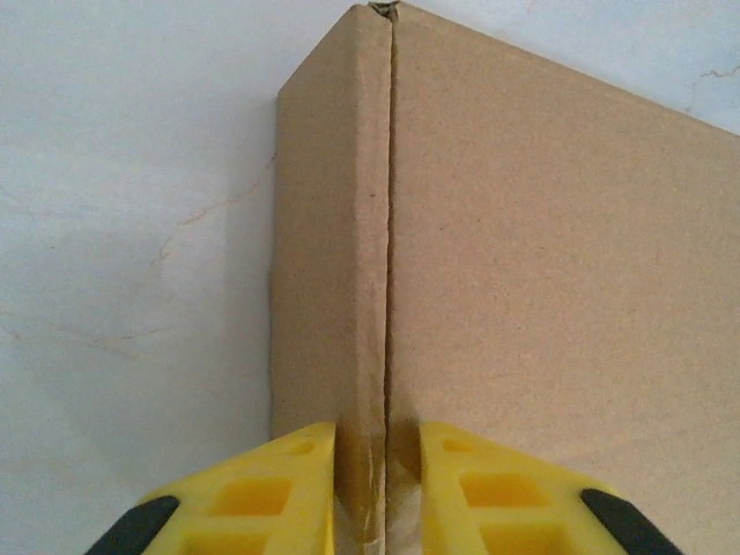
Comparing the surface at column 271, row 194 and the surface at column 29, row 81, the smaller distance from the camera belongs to the surface at column 29, row 81.
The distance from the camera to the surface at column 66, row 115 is 10.3 cm.
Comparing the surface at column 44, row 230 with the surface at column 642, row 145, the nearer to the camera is the surface at column 44, row 230.
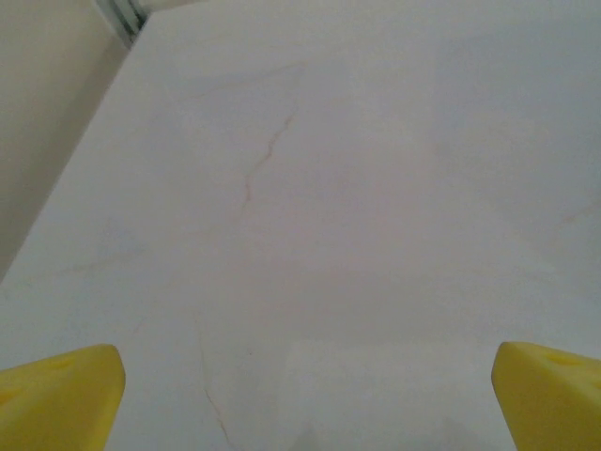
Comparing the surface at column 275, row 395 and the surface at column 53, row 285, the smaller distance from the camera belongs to the surface at column 275, row 395.
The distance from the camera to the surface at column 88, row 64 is 43.5 cm.
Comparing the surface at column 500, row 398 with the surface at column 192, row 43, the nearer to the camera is the surface at column 500, row 398.
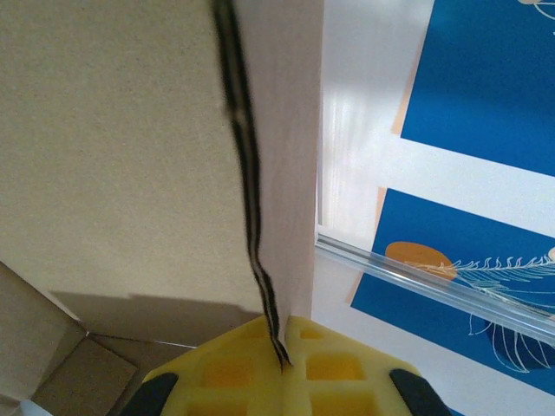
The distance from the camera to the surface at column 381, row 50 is 44.4 cm.
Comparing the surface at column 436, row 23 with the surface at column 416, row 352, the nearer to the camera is the surface at column 436, row 23.
